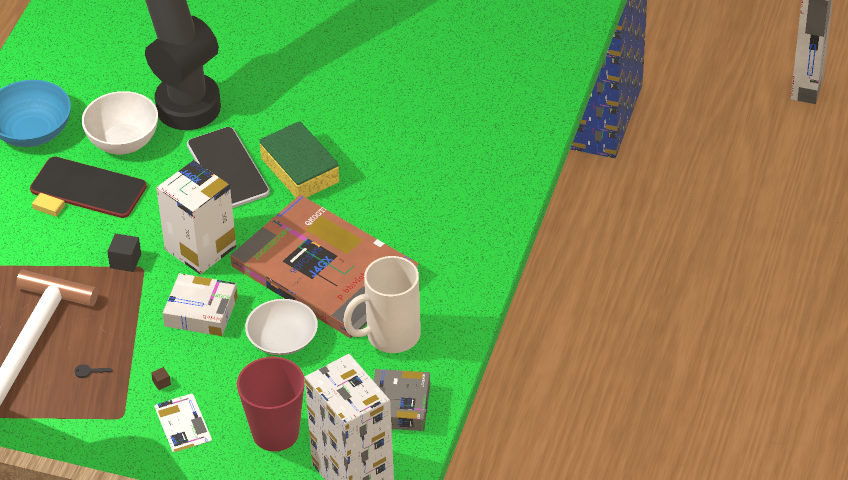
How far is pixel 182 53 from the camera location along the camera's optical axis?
3.733 meters

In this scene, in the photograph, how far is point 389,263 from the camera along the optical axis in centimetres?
350.2

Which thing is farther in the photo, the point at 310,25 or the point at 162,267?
the point at 310,25

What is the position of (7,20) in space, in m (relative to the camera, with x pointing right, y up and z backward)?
(-0.856, 0.451, -5.408)

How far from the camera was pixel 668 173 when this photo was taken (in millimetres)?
5068

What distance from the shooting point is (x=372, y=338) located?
3.529m

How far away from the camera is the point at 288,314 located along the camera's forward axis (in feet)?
11.711

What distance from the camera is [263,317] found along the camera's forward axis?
11.691 ft

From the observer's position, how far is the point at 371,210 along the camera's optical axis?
3.712m

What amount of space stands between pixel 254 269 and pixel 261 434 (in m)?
0.304

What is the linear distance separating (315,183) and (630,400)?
1.154 meters

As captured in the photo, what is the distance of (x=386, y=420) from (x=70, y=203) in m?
0.703

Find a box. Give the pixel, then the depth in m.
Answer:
(348, 423), 3.225 m

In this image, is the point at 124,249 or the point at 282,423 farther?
the point at 124,249

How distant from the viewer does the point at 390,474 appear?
3.350 m

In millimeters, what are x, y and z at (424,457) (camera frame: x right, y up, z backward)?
(1, -282, -3408)

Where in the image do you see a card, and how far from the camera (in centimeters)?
(182, 422), 345.5 centimeters

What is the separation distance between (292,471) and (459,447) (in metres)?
1.246

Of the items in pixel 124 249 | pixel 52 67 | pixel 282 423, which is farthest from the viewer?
pixel 52 67
